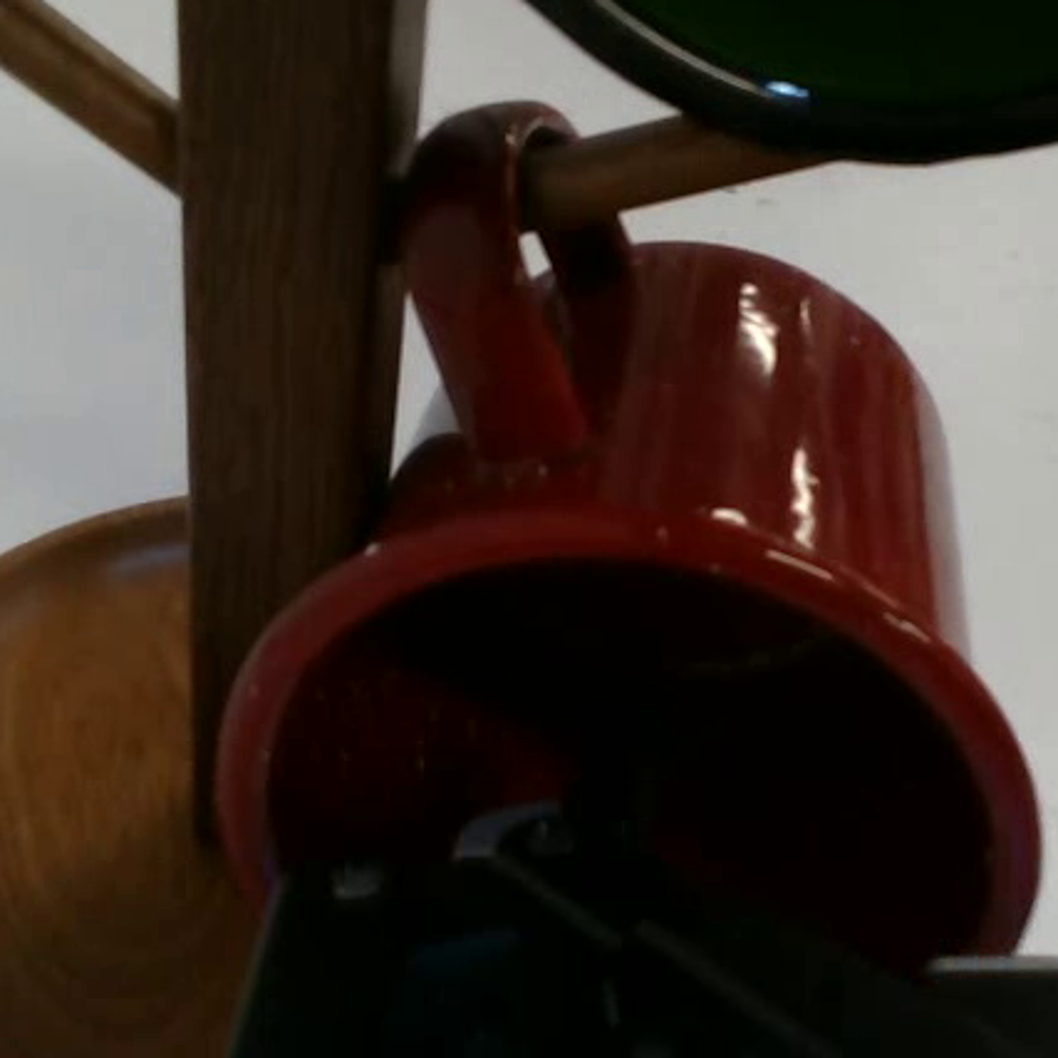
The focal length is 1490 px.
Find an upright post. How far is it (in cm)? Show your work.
Position in the image: (293, 241)
Opposite edges: (186, 346), (397, 344)
Size in the image = √((397 − 186)² + (346 − 344)²) = 211 px
Physical size ≈ 2.6 cm
Distance = focal length × physical size / size in the image = 1490 × 2.6 / 211 = 18.4 cm
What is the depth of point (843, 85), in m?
0.131
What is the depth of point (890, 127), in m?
0.129
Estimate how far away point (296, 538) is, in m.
0.206
